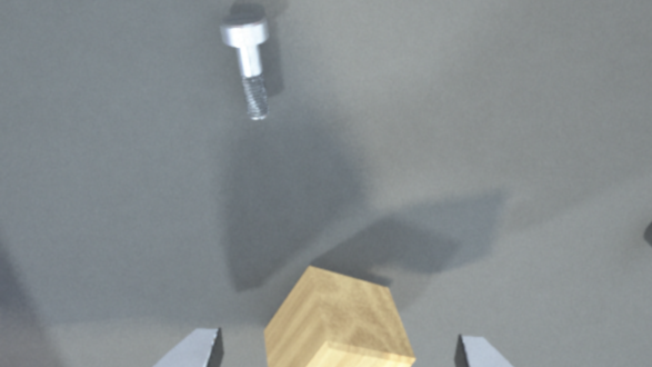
- What is the two-direction offset between the gripper axis and the bolt?
- 0.018 m left and 0.083 m up, roughly.
- Would the gripper have to move left or right to meet the surface at (x=76, y=347)?
- Looks like left.
- how far sideways is the cube from the tool tip
- Roughly 0.001 m left.
- How distant is the surface at (x=347, y=250) from the gripper fingertips?
- roughly 0.027 m
